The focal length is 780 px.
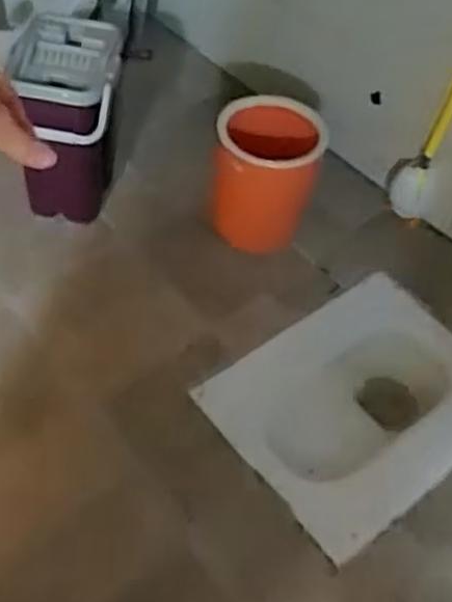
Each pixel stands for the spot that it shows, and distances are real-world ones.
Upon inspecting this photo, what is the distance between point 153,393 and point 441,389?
1.917 ft

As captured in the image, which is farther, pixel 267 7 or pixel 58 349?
pixel 267 7

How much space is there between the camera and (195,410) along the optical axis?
1439 millimetres

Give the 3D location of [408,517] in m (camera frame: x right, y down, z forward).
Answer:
(0.310, 0.366, 1.377)

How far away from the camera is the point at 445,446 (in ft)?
4.902

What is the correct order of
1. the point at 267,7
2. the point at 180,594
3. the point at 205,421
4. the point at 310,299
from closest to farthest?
the point at 180,594, the point at 205,421, the point at 310,299, the point at 267,7

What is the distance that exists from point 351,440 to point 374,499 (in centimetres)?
14.4

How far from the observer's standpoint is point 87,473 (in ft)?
4.412

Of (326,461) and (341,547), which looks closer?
(341,547)

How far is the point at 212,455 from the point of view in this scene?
139.7cm

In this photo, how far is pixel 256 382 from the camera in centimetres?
149.3

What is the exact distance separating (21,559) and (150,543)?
20.2 centimetres

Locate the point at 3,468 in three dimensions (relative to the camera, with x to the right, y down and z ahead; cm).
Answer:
(-37.7, 28.2, 133.5)

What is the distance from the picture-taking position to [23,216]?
1.663m

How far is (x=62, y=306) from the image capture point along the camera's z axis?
152.8cm

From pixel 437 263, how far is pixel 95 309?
76.7 centimetres

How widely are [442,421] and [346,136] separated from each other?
74.2 centimetres

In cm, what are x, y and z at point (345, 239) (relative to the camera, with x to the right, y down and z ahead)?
(27.2, -14.2, 177.8)

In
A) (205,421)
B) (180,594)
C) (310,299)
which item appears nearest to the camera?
(180,594)

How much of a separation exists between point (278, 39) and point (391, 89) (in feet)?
1.021

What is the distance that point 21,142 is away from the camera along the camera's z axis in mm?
509

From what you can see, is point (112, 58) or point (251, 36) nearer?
point (112, 58)

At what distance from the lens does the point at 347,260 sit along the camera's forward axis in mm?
1770
